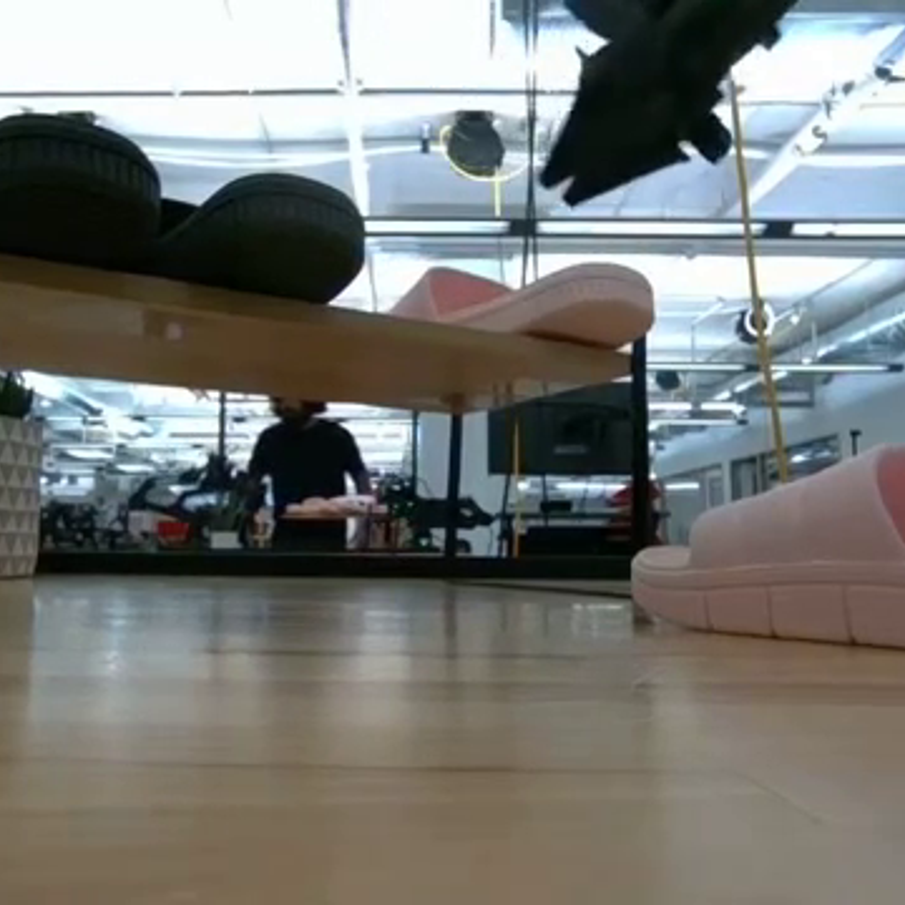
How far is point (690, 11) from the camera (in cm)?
44.9
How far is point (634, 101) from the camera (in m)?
0.443
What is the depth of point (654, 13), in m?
0.400
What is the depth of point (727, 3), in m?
0.442
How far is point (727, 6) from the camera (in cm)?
44.2
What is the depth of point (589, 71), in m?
0.470
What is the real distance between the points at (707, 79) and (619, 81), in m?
0.059
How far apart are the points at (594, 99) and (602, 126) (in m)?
0.020
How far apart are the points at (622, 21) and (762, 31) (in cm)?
10.9
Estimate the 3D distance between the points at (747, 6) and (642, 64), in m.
0.077
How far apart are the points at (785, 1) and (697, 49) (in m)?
0.050
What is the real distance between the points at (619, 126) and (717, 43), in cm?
6.6
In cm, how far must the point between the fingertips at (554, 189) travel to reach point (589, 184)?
2.5
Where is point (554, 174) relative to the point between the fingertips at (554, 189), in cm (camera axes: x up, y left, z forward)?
0.1, 0.5, -2.4
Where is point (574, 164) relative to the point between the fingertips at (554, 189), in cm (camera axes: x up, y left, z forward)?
0.5, -0.5, -3.3
